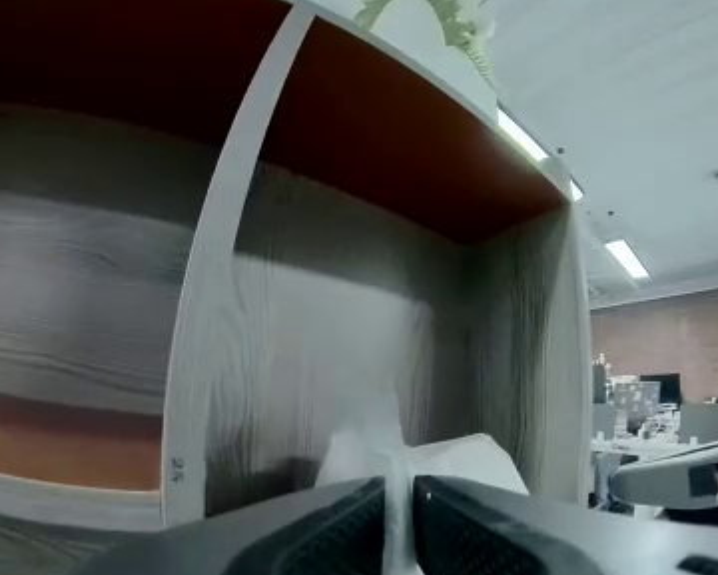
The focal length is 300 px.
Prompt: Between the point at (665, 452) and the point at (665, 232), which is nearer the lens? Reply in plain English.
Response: The point at (665, 452), I think.

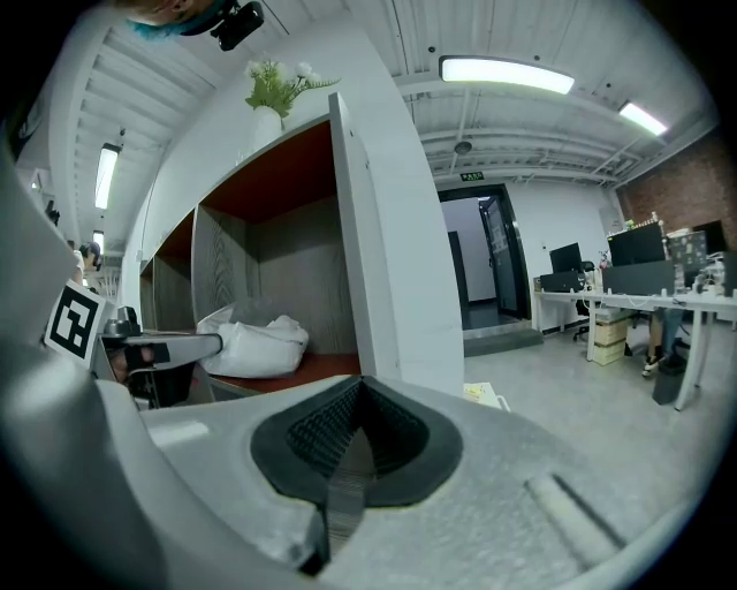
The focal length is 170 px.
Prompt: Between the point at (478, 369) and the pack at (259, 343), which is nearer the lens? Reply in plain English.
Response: The pack at (259, 343), I think.

